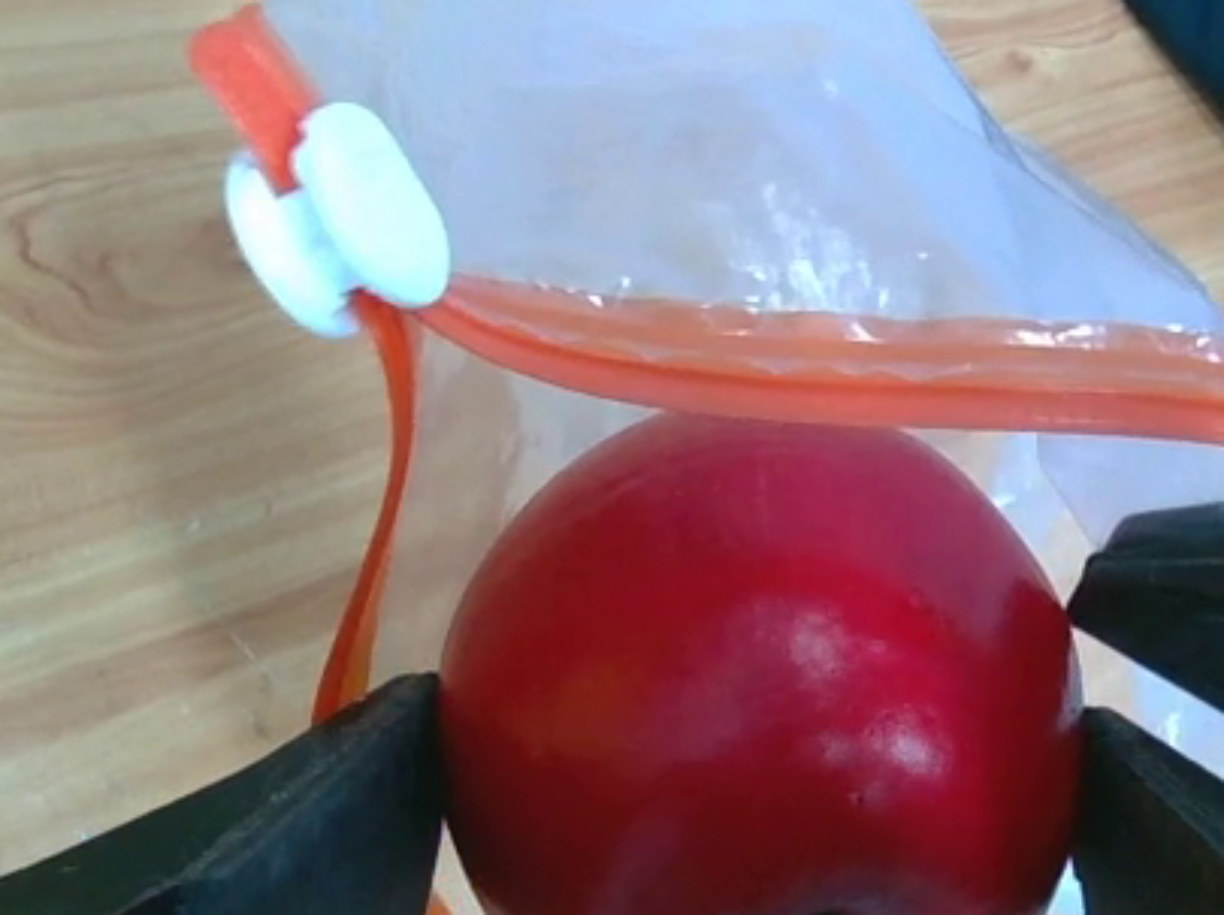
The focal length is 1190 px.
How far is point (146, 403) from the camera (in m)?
0.28
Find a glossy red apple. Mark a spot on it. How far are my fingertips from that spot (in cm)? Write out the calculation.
Where the fingertips would meet: pixel (759, 725), depth: about 14.9 cm
Glossy red apple: pixel (751, 735), depth: about 11.0 cm
Forward = object depth - fingertip depth = 11.0 - 14.9 = -3.9 cm
Right of the fingertips: about -0.1 cm
Down from the fingertips: about -0.4 cm
Total distance = sqrt(forward^2 + right^2 + down^2) = sqrt((-3.9)^2 + (-0.1)^2 + (-0.4)^2) = 3.9 cm
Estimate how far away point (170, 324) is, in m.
0.29
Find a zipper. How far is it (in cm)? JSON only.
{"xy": [841, 348], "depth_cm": 12.5}
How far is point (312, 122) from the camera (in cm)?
11.5
